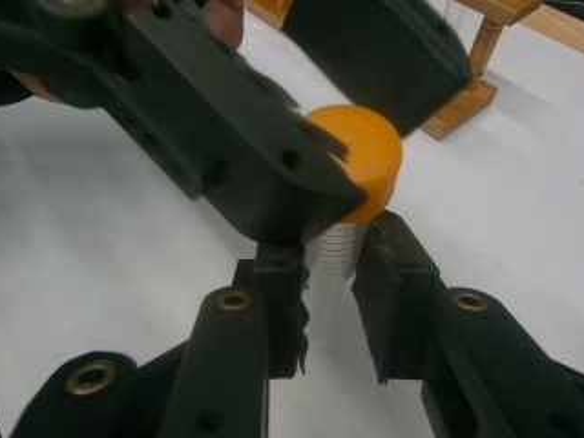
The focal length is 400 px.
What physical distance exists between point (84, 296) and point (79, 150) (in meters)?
0.12

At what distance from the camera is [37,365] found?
7.80 inches

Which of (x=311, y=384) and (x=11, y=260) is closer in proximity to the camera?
(x=311, y=384)

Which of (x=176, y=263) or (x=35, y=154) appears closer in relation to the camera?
(x=176, y=263)

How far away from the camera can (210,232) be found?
0.804ft

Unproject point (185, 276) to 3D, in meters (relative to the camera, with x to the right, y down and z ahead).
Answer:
(-0.061, 0.033, 0.228)

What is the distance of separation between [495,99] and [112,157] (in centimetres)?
30.0

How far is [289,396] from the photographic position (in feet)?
0.63

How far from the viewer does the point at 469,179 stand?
0.894 ft

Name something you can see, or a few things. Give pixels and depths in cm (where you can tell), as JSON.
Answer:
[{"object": "orange cap", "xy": [360, 156]}, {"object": "orange-capped tube", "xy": [340, 247], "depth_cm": 9.1}]

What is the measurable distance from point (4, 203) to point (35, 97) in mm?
108

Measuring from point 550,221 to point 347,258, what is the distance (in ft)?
0.72

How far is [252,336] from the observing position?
6.2 cm

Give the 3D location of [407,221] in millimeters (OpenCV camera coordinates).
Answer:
(73, 2, 252)

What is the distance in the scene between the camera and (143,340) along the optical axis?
0.21 metres

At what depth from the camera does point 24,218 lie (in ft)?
0.82

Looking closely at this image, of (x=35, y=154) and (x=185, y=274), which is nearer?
(x=185, y=274)

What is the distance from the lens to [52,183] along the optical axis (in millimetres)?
266
